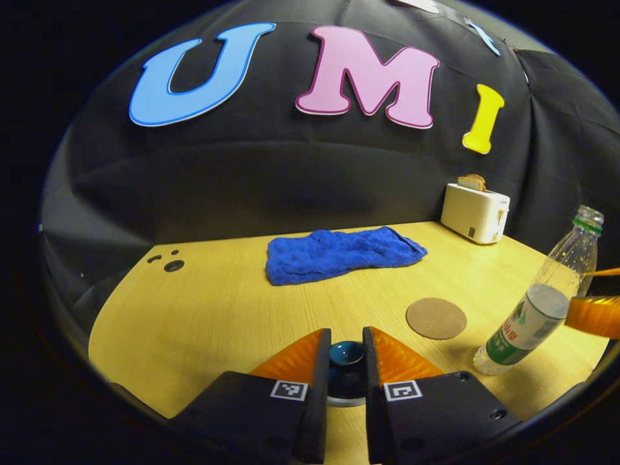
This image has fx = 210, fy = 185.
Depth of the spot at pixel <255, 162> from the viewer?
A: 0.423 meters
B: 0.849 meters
A
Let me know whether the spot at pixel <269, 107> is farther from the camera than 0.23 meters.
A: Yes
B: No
A
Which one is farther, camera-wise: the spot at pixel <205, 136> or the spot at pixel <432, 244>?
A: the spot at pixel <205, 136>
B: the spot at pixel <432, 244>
B
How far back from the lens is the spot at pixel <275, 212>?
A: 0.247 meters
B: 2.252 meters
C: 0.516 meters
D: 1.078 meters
C
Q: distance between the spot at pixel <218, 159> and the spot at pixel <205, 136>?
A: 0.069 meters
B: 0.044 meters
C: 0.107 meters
A
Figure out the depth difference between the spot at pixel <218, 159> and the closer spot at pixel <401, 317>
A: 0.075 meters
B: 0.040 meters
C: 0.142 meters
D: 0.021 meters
C
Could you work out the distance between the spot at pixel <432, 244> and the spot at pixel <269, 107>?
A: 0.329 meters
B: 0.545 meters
B
